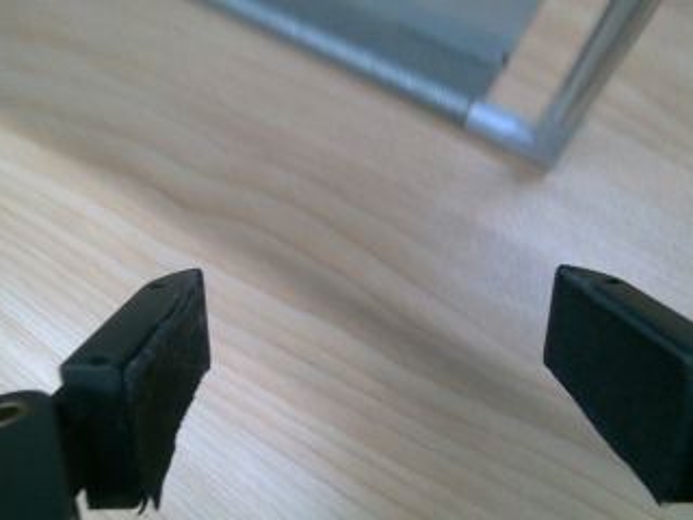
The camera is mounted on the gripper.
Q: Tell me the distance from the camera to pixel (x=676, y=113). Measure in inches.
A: around 6.8 inches
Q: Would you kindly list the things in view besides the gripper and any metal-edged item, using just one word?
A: Tabletop
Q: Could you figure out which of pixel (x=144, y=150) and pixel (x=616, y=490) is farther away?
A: pixel (x=144, y=150)
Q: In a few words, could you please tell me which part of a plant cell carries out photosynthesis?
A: The chloroplast
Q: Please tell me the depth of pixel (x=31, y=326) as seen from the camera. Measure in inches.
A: around 6.7 inches
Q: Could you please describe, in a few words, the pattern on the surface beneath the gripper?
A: Light wavy wood grain
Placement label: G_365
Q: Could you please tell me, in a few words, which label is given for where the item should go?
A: G_365
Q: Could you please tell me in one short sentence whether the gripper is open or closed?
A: The gripper is open.
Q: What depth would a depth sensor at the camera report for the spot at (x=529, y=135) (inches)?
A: around 6.5 inches
